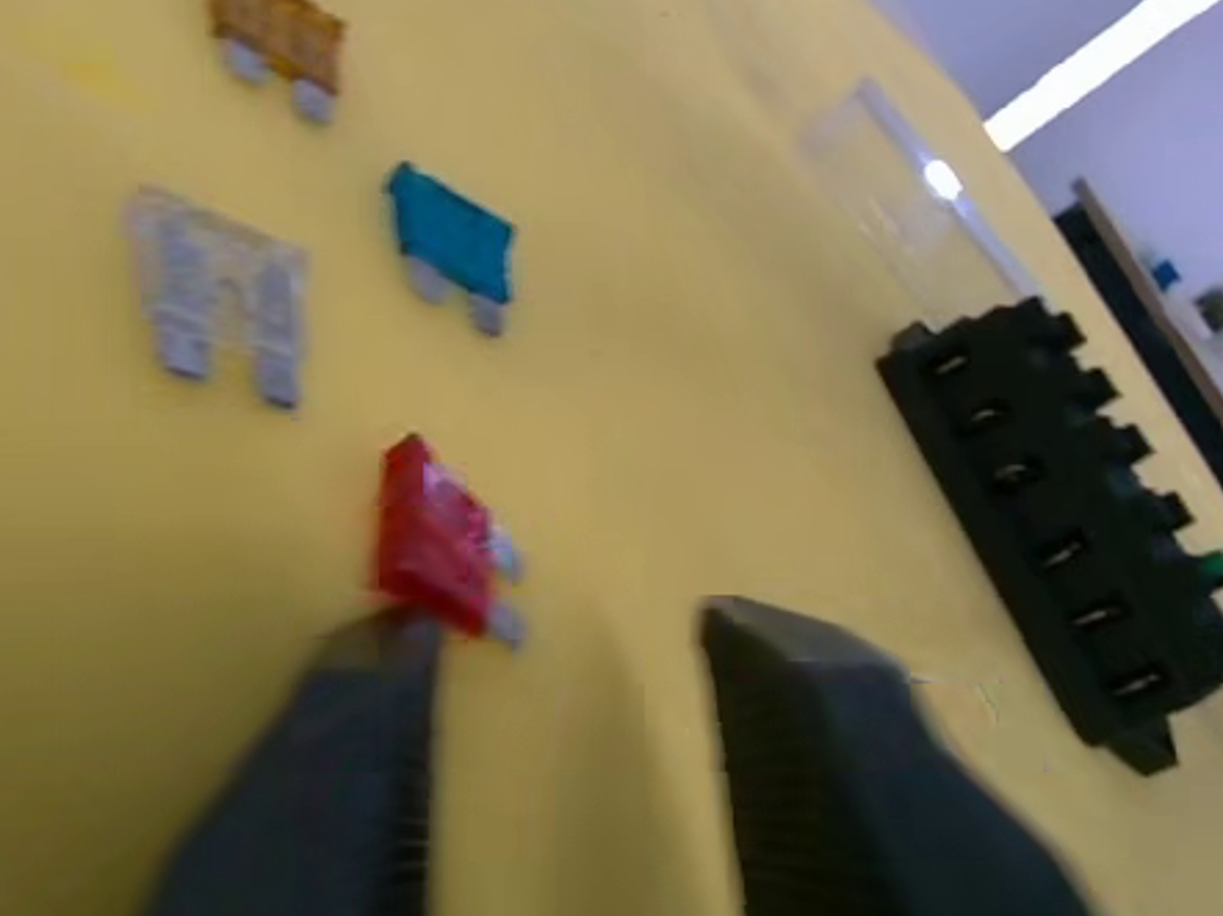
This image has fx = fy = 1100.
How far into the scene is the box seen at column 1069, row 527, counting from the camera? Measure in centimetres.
23.4 cm
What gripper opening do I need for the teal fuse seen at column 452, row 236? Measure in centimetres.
1.9 cm
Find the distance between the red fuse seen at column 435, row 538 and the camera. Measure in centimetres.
10.6 cm
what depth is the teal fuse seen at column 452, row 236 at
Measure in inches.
5.6 in
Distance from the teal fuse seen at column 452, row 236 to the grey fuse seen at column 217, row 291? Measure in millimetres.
39 mm
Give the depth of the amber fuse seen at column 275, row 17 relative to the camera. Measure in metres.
0.150 m
